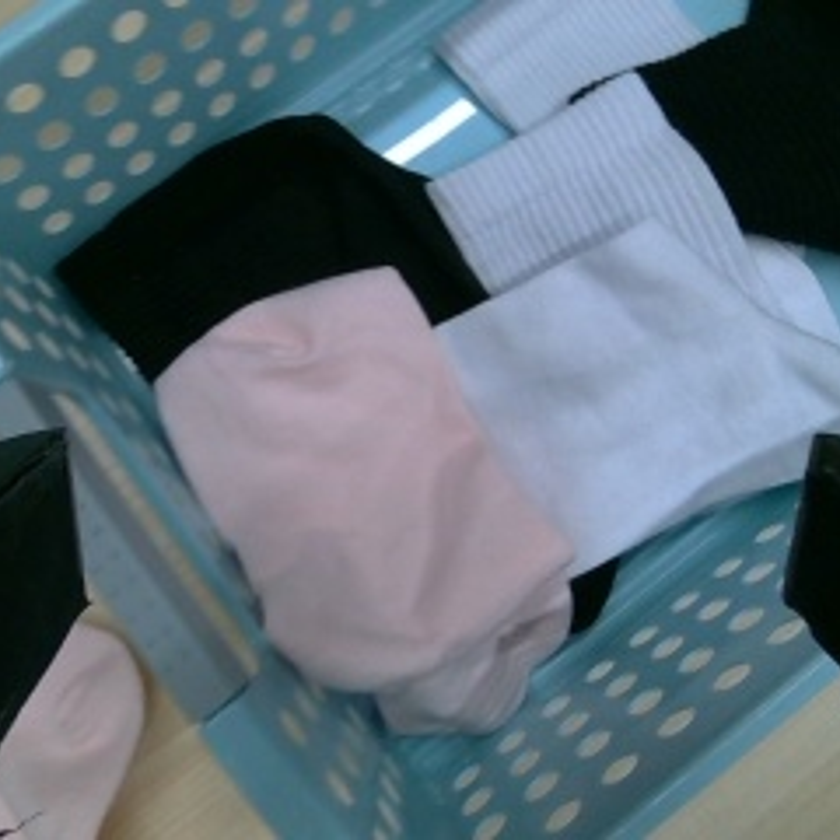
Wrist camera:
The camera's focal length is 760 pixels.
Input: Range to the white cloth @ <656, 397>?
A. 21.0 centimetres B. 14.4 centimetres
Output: A
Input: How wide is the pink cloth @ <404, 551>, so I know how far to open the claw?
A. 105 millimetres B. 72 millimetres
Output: B
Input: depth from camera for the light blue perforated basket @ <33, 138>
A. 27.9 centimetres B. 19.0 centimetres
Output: B
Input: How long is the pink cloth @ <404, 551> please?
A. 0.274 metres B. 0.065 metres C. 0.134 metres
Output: C
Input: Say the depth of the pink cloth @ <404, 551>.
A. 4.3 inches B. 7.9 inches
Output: B
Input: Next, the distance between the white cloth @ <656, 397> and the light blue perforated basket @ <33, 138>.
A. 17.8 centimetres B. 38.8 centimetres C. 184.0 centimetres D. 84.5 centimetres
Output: A
